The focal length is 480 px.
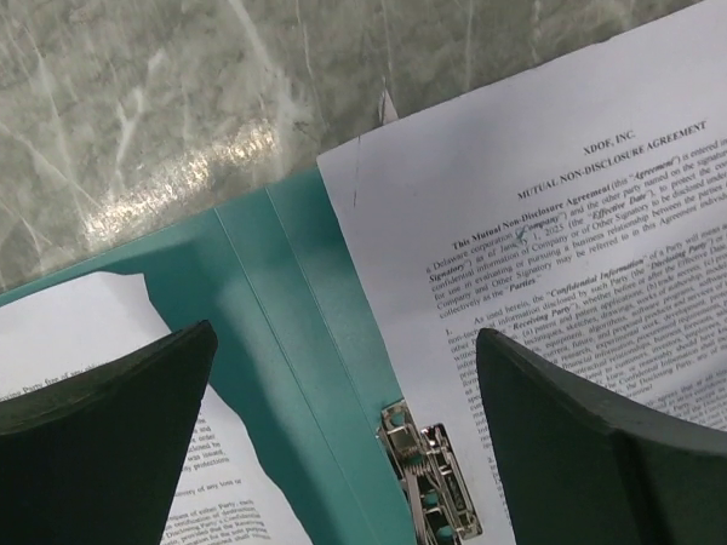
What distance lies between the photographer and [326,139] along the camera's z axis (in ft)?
0.56

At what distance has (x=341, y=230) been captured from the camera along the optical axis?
182mm

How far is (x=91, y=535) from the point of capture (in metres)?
0.08

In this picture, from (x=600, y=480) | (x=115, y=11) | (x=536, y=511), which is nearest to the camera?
(x=600, y=480)

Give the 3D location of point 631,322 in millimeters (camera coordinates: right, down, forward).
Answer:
(116, 22, 204)

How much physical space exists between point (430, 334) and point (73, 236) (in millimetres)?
143

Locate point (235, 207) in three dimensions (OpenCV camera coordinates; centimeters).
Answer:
(-4.7, -2.4, 17.6)

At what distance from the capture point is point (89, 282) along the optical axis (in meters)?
0.18

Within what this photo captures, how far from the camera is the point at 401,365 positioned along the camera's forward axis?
200 mm

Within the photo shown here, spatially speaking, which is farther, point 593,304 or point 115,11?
point 593,304

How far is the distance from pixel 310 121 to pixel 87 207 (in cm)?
8.7

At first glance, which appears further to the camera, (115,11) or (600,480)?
(115,11)

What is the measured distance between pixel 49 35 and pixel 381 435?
0.638ft

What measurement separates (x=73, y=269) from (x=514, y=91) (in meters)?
0.18

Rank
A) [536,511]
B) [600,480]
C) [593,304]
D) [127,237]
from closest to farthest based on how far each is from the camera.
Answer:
[600,480] → [536,511] → [127,237] → [593,304]

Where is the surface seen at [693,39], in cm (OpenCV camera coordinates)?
(12.1, -8.5, 17.3)

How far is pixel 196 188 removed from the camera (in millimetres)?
173

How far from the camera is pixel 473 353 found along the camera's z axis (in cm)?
20.2

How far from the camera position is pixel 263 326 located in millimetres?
190

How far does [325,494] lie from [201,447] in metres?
0.06

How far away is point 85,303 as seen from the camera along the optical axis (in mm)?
180

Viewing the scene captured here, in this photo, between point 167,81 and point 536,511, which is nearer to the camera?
point 536,511

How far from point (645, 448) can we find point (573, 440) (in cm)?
2.1
